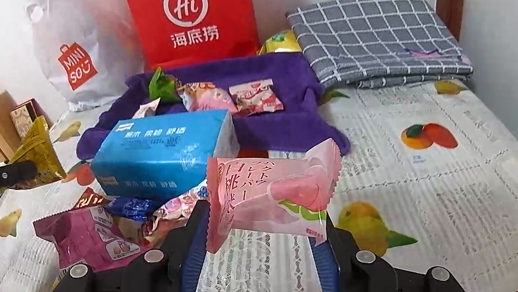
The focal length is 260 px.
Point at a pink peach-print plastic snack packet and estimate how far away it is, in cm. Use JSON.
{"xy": [270, 195], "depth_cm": 9.9}
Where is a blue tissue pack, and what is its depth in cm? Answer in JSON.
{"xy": [150, 157], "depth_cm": 23.6}
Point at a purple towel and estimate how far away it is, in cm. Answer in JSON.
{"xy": [295, 128], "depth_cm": 28.9}
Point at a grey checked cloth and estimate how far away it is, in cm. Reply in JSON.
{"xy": [389, 39], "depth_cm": 43.2}
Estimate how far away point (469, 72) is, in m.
0.380
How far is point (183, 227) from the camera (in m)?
0.094
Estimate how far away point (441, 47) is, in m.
0.405
